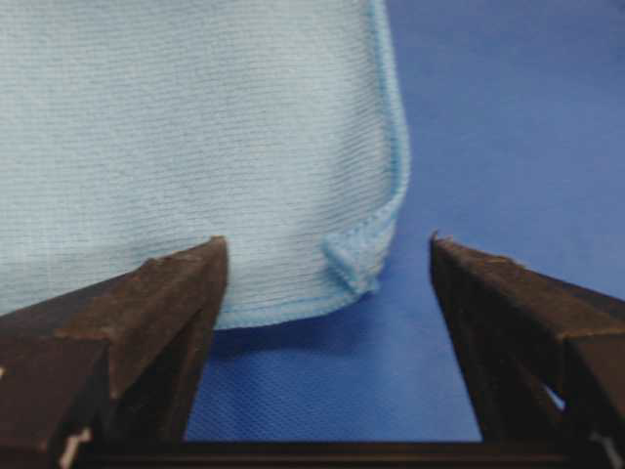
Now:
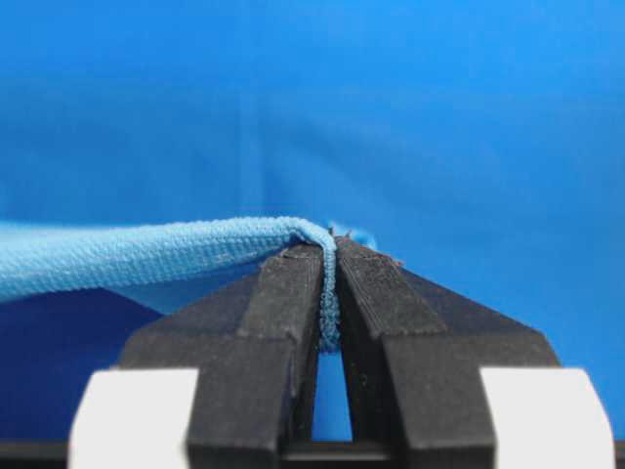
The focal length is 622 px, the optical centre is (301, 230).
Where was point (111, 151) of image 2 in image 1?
out of view
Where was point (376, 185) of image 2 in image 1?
out of view
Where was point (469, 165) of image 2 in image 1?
out of view
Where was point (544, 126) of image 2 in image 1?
out of view
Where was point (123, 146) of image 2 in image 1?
out of view
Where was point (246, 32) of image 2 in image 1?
out of view
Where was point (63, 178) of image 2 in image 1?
out of view
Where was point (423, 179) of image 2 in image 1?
out of view
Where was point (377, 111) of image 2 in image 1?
out of view
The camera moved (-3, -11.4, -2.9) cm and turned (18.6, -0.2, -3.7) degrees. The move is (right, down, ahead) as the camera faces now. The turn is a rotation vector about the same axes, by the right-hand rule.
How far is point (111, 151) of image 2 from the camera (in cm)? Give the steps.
Same point in image 1: out of view, so can't triangulate
Depth by eye ≈ 28.3 cm
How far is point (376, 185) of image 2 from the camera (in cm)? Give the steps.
Same point in image 1: out of view, so can't triangulate
Depth by eye ≈ 29.2 cm
